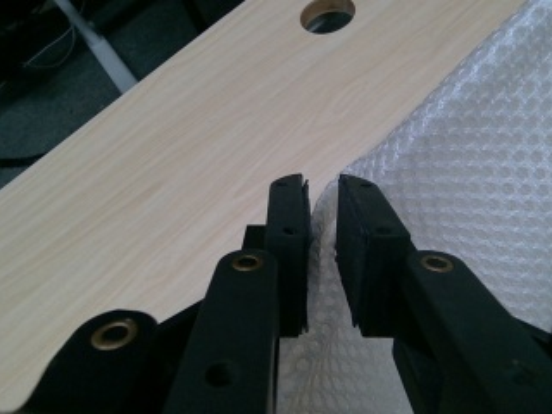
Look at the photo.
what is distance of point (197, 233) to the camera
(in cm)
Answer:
26.8 cm.
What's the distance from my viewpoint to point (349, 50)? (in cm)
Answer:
30.0 cm.
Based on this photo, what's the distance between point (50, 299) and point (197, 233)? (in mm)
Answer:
117 mm.
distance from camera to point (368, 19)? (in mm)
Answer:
308 mm.
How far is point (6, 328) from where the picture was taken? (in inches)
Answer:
10.8 in.
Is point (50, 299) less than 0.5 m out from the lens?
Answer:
Yes.
